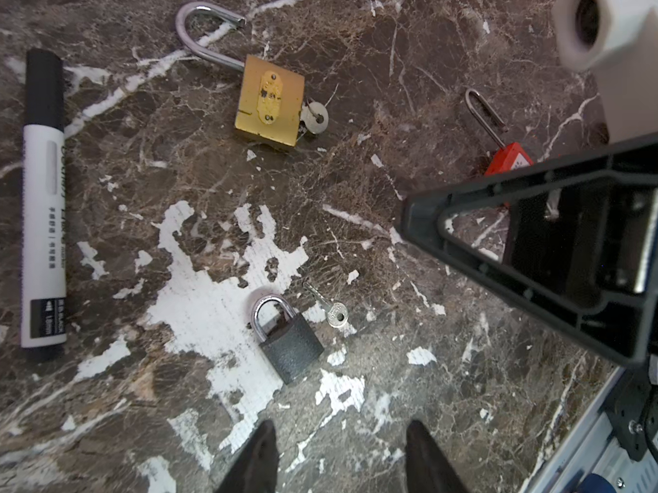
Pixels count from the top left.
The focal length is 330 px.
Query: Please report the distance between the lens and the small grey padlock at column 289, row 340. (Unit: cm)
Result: 20.6 cm
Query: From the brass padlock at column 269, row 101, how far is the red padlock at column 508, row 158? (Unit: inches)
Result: 8.2 in
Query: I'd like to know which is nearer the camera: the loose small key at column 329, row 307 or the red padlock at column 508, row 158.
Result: The loose small key
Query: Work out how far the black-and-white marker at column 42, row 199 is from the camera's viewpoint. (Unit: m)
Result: 0.160 m
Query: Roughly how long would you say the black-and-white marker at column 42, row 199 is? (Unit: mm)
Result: 138 mm
